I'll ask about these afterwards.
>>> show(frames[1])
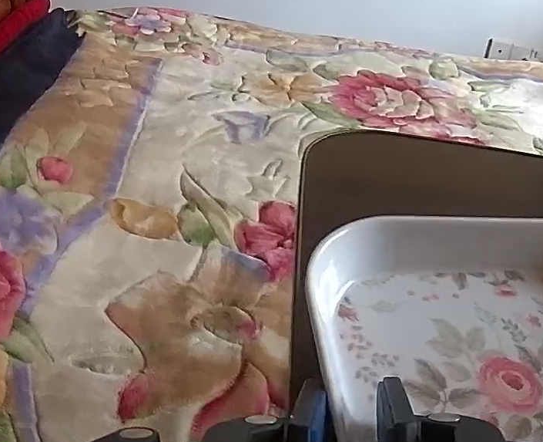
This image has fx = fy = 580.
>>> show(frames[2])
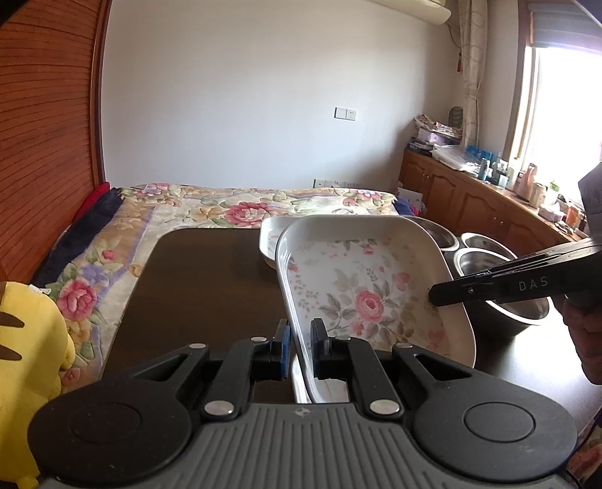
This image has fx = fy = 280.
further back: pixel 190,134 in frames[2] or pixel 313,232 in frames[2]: Pixel 190,134 in frames[2].
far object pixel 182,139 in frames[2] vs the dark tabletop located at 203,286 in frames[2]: Pixel 182,139 in frames[2].
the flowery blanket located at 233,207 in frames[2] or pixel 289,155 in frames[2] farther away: Pixel 289,155 in frames[2].
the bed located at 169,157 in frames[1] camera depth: 71.5 centimetres.
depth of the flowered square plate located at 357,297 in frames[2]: 17.8 centimetres.
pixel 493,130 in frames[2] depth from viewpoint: 152.2 centimetres.
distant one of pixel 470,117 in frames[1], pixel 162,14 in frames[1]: Pixel 162,14 in frames[1].
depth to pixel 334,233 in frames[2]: 19.4 centimetres.
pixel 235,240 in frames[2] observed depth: 41.6 centimetres.
